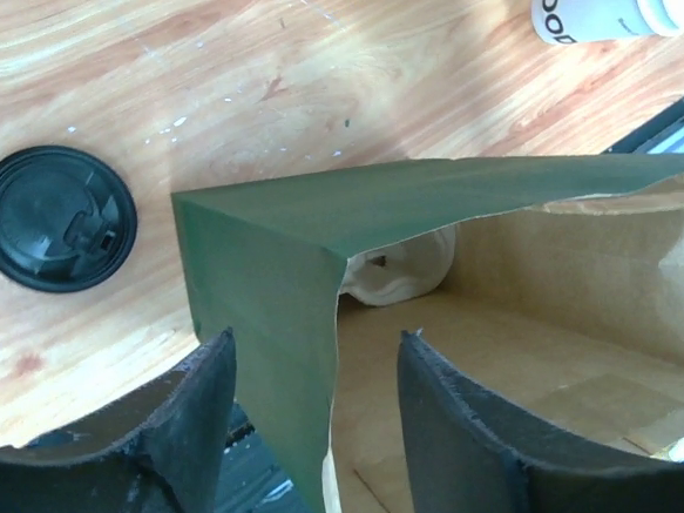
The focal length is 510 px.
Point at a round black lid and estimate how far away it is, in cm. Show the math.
Location: (54, 207)
Opposite edges: (11, 277), (99, 161)
Size in the image = √((99 - 11)² + (277 - 161)²) = 146 px
Actual size ≈ 9.1 cm
Distance = focal length × actual size / size in the image = 510 × 9.1 / 146 = 31.8 cm
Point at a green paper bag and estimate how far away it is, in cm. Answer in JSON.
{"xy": [596, 312], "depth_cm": 29.2}
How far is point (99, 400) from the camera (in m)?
0.372
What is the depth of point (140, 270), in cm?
36.5
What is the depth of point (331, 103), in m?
0.401
